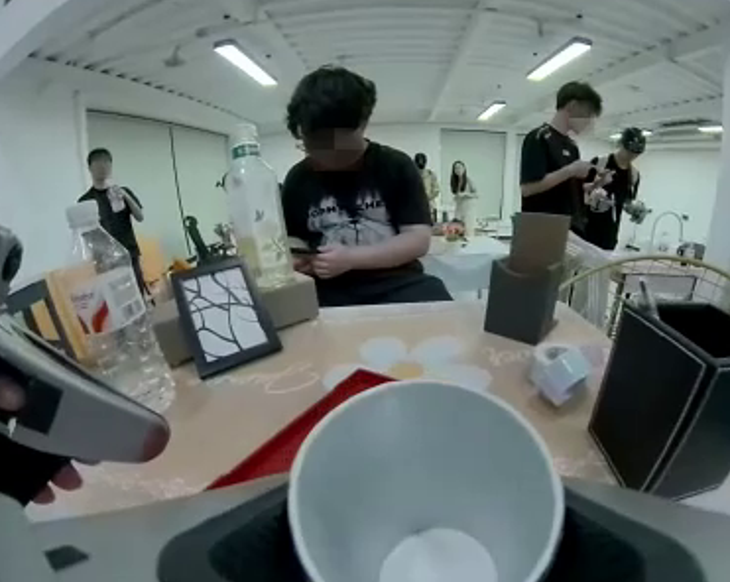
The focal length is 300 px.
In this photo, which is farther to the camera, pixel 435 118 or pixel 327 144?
pixel 435 118

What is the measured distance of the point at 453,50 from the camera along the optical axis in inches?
111.28

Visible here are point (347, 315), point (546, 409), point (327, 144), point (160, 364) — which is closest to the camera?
point (546, 409)

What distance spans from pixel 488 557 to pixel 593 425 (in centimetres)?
15.6

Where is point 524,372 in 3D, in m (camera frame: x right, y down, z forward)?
(0.168, 0.086, 0.277)

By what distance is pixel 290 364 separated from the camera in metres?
0.36

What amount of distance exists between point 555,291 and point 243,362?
408mm

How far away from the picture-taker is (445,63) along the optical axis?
10.415 feet

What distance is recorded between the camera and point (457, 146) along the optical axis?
4980mm

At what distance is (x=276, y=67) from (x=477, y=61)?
2356 millimetres

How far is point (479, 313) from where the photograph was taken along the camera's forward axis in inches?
17.14

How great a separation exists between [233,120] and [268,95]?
1082mm

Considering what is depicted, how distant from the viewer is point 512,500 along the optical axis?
0.274 ft

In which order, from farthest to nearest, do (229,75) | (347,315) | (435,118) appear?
(435,118)
(229,75)
(347,315)

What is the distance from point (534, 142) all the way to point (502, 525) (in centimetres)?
168.2

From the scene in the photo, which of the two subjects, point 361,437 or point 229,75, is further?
point 229,75

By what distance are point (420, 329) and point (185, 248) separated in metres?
4.66

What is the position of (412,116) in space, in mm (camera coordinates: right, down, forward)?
(743, -3162, 5008)

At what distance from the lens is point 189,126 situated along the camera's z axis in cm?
400.8

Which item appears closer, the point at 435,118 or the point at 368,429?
the point at 368,429

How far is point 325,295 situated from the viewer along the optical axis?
908 mm

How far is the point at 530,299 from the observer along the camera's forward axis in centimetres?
32.4

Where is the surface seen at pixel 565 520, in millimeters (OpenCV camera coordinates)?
(53, 63, 55)
